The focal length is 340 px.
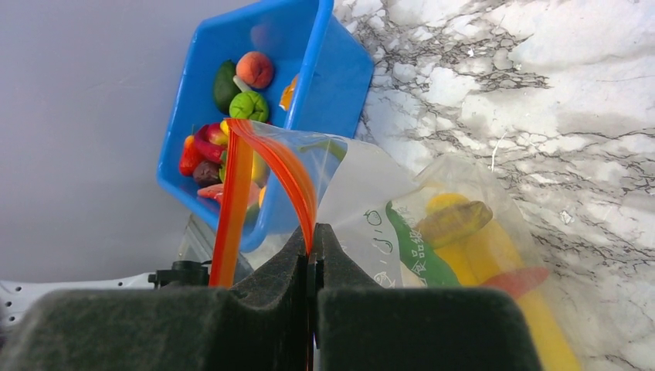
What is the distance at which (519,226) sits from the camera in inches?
11.41

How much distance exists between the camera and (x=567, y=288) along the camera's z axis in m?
0.260

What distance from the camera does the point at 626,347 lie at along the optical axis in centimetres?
23.1

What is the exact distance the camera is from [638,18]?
0.258 meters

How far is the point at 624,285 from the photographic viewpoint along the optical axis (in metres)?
0.237

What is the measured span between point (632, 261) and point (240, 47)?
607 millimetres

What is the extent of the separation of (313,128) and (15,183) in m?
0.551

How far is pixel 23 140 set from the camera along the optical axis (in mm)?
546

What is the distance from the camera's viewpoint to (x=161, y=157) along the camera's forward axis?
2.041ft

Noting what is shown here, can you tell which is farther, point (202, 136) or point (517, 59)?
point (202, 136)

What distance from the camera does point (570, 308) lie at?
0.256 meters

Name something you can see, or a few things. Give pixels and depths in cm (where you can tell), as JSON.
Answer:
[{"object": "orange-red zipper", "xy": [292, 183]}, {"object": "clear bag", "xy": [371, 193]}, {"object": "yellow banana", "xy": [494, 248], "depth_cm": 28.8}]

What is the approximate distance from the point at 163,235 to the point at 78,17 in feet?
1.457

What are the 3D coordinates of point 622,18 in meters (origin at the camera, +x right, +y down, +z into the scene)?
(0.234, -0.135, 0.266)

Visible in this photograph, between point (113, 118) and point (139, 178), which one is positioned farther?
point (139, 178)

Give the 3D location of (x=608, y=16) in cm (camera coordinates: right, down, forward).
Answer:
(22.9, -14.1, 27.2)

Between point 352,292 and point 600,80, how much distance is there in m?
0.333

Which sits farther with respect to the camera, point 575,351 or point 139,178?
point 139,178
